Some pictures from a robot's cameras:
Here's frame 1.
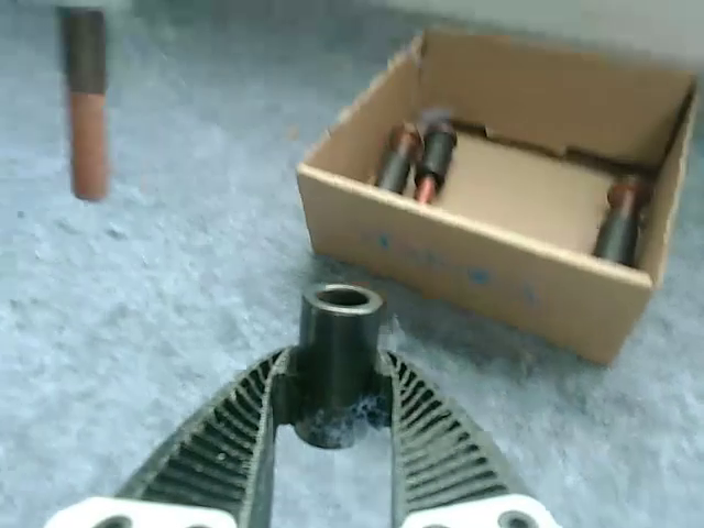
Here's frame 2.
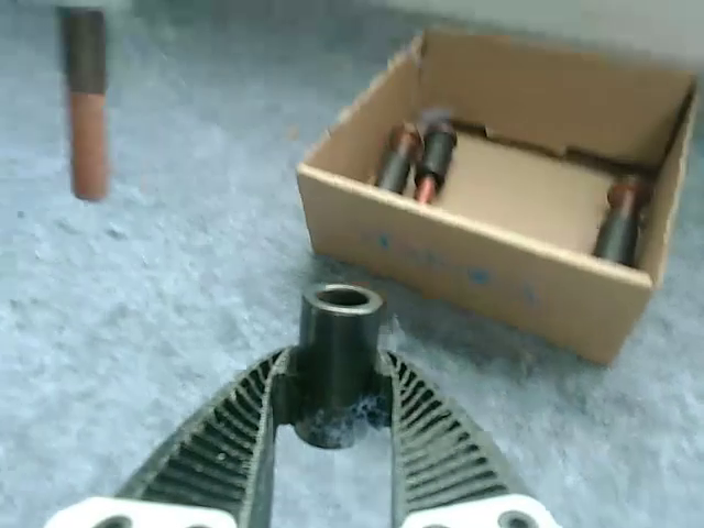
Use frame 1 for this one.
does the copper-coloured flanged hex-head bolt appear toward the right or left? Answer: Right.
